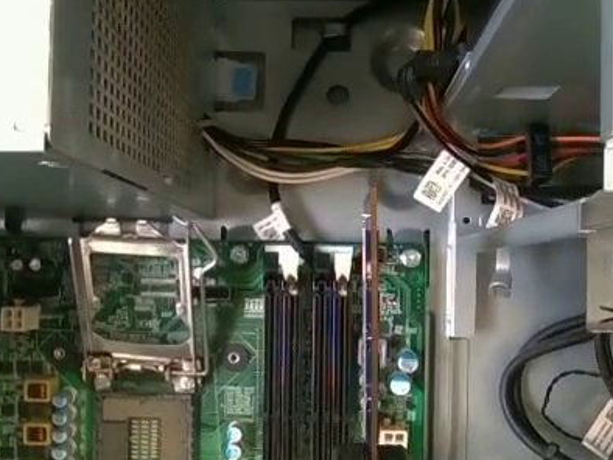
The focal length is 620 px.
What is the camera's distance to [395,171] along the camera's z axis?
27.1 centimetres

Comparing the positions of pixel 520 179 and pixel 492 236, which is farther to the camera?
pixel 520 179

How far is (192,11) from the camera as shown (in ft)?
0.78

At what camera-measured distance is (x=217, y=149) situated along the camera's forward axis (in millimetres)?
253

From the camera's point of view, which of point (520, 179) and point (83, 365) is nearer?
point (520, 179)

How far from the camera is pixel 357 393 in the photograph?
24.8cm

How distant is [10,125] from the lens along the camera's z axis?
12.1 centimetres

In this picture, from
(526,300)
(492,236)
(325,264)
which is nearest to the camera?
(492,236)

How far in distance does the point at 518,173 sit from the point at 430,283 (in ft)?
0.20

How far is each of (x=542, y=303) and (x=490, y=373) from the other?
0.04 m

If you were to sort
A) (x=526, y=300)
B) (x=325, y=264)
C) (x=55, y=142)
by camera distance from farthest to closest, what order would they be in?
(x=526, y=300) → (x=325, y=264) → (x=55, y=142)

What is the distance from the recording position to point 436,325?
0.26 metres

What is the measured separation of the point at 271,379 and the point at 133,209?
9.0cm

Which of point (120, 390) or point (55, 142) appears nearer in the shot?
point (55, 142)

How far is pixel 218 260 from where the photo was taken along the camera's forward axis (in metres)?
0.26

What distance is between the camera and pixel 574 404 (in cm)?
26.3

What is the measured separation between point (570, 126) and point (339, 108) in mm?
96

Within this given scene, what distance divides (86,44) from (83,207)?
0.09 meters

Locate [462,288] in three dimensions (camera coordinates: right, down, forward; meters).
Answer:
(0.067, 0.025, 0.259)

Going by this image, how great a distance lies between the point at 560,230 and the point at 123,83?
114mm

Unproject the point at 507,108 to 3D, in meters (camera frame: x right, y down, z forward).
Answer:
(0.072, -0.043, 0.218)

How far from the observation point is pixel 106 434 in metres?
0.26

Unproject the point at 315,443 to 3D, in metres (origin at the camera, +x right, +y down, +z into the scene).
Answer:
(0.004, 0.088, 0.248)
